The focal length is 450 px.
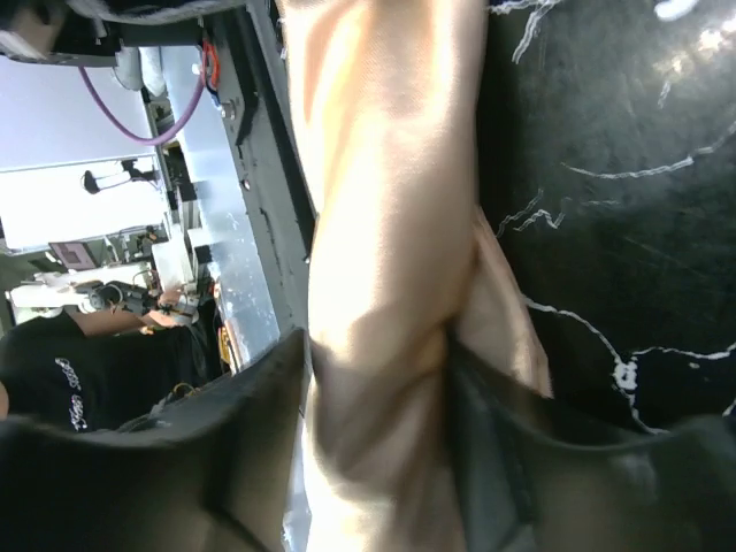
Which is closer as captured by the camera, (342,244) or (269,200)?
(342,244)

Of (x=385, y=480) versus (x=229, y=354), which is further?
(x=229, y=354)

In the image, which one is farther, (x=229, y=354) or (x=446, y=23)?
(x=229, y=354)

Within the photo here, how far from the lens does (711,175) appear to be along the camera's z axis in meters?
0.070

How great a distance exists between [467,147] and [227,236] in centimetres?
47.4

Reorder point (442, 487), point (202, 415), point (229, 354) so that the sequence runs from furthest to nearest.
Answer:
point (229, 354)
point (442, 487)
point (202, 415)

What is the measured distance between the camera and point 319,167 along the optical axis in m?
0.125

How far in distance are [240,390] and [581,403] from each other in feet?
0.254

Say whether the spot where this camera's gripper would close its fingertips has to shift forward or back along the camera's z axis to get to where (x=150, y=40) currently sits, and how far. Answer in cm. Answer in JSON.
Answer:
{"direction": "forward", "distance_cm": 15.6}

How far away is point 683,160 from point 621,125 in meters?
0.013

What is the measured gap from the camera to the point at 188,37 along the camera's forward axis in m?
0.325

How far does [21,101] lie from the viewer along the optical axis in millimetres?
2191

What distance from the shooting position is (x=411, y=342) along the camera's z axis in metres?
0.113

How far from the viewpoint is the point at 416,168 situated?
10.6 cm

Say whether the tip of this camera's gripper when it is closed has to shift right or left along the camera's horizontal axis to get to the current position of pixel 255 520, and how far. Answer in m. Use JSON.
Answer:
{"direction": "left", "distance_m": 0.021}

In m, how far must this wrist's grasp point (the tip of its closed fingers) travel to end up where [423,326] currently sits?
0.040

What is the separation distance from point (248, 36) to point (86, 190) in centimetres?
273.4

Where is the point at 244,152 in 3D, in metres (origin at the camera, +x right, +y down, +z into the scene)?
(-0.096, -0.096, 0.336)

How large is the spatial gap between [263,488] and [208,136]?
46.9 centimetres

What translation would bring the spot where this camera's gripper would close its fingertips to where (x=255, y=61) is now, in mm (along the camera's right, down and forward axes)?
(-68, -151, 119)

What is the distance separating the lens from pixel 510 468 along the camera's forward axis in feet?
0.220

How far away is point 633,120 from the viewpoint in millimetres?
79

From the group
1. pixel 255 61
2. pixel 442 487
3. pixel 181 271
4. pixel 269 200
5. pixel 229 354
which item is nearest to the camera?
pixel 442 487

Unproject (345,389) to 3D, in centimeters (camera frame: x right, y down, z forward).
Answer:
(-0.7, 2.7, 11.4)

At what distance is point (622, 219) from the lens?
85 mm

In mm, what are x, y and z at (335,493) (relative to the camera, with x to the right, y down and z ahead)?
(-10, 56, 118)

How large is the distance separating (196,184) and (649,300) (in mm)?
720
